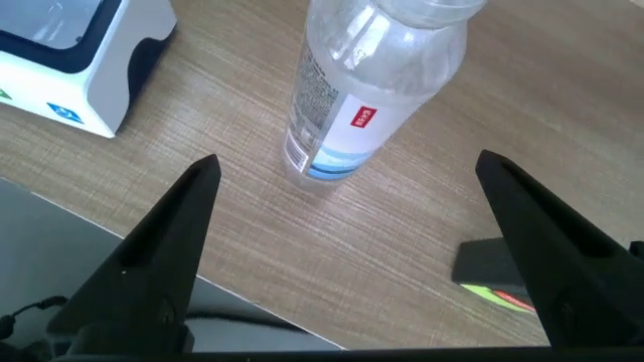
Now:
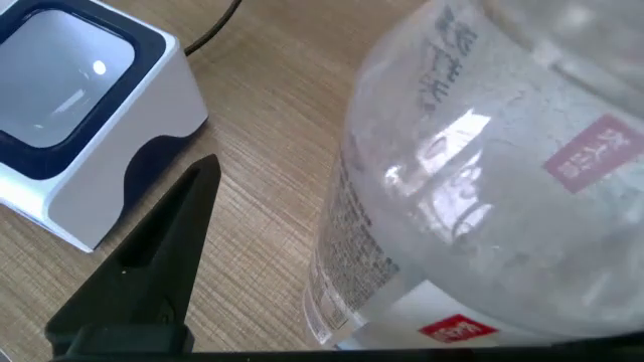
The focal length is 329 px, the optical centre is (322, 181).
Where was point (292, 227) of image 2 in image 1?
[263, 104]
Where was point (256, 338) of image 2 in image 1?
[251, 180]
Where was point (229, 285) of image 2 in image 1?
[225, 149]
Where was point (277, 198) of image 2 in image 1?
[247, 84]
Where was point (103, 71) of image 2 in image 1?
out of view
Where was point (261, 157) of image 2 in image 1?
[228, 53]
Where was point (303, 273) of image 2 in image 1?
[277, 135]
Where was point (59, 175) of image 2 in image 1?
[88, 68]
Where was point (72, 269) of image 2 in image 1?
[101, 153]
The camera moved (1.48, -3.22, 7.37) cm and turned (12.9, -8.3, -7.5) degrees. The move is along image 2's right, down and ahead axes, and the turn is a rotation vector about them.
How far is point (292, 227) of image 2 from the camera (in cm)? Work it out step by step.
Match in image 1: (263, 104)
Lens distortion: small
Without the rotation = (263, 104) rotated by (-12.9, 8.3, 7.5) degrees = (318, 176)
Shift in y = 176 - 227 = -51 px
Pixels from centre = 176 - 181 = -5 px
Depth = (focal length * move down - pixels from centre * move ahead) / shift = (329 * (-3.22) - (-5) * 7.37) / (-51) = (-1059.38 - (-36.85)) / (-51) = -1022.53 / (-51) = 20.0 cm
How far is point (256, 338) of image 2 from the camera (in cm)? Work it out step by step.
Match in image 1: (251, 180)
Lens distortion: small
Without the rotation = (251, 180) rotated by (-12.9, 8.3, 7.5) degrees = (295, 248)
Shift in y = 248 - 338 = -90 px
Pixels from centre = 248 - 181 = 67 px
Depth = (focal length * move down - pixels from centre * move ahead) / shift = (329 * (-3.22) - 67 * 7.37) / (-90) = (-1059.38 - 493.79) / (-90) = -1553.17 / (-90) = 17.3 cm
